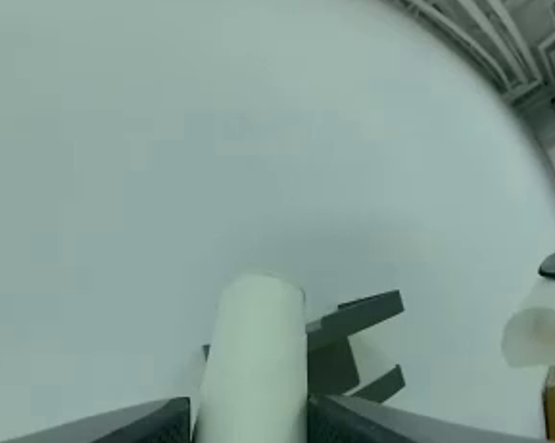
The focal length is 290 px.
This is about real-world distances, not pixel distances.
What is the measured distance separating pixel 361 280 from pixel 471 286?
1.130 feet

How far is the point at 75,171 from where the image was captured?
25.4 centimetres

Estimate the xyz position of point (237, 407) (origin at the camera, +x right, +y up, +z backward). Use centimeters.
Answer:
(-1.5, -7.2, -9.8)

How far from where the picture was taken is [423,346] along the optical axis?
1.307ft

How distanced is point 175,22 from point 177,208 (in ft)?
1.195

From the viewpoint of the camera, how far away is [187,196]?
304mm

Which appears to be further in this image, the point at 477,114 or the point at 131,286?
the point at 477,114

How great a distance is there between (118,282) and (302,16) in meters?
0.771

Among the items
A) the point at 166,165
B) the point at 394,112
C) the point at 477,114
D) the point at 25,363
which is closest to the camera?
the point at 25,363

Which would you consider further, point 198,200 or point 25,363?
point 198,200

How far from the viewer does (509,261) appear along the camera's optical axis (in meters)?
0.753

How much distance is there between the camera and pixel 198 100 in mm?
374

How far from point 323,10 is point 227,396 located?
3.279 feet

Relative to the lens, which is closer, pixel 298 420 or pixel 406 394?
pixel 298 420

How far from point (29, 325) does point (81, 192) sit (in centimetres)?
13.4

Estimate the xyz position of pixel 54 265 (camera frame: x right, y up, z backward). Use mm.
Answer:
(-196, -35, -210)

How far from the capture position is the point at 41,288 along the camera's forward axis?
19.7 cm

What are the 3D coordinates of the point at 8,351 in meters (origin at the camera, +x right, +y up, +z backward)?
(-0.219, -0.101, -0.163)

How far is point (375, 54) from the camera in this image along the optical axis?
815 millimetres

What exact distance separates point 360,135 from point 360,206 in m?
0.172

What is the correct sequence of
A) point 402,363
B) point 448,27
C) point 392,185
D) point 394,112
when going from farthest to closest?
point 448,27, point 394,112, point 392,185, point 402,363

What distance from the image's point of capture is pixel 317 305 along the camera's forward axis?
328mm

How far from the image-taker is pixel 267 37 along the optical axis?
1.790ft
